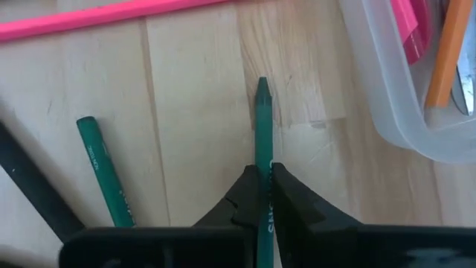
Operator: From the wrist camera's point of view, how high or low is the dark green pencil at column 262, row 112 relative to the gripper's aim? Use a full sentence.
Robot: The gripper's vertical error to the dark green pencil at column 262, row 112, expressed in its own frame, is 1.3 inches up.
